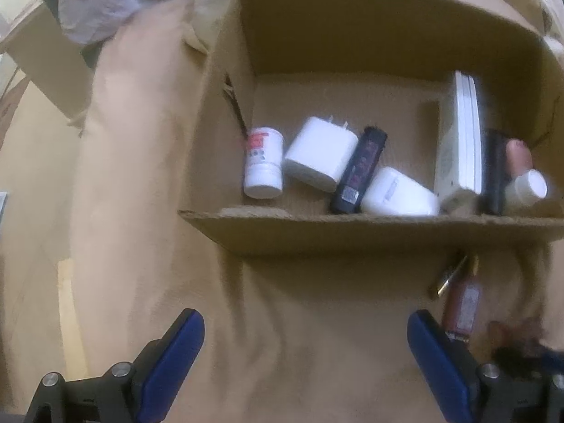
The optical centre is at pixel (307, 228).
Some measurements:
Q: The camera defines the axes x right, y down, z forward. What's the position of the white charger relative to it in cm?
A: [1.3, -5.5, 18.5]
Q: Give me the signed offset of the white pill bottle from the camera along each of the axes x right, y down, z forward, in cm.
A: [-2.8, -4.7, 18.2]
